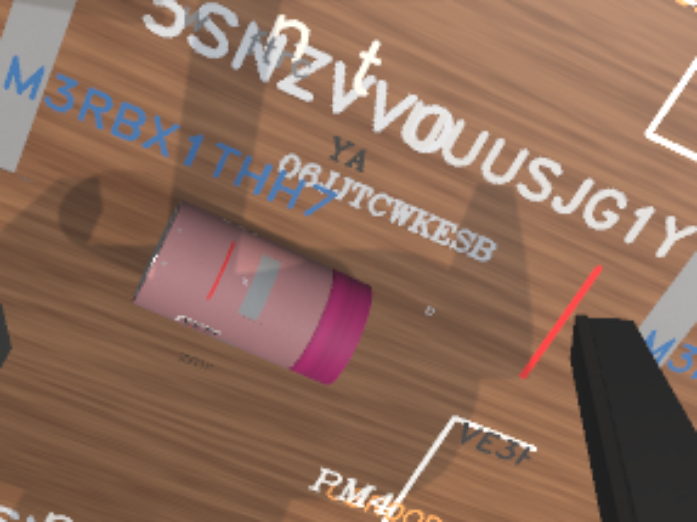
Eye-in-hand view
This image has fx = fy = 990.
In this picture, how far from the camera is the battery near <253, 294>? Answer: around 225 mm
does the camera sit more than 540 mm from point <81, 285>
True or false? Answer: false
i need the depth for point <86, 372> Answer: around 272 mm
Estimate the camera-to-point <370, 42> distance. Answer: around 215 mm
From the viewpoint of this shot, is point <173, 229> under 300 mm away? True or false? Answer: true
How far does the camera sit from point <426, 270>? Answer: around 248 mm
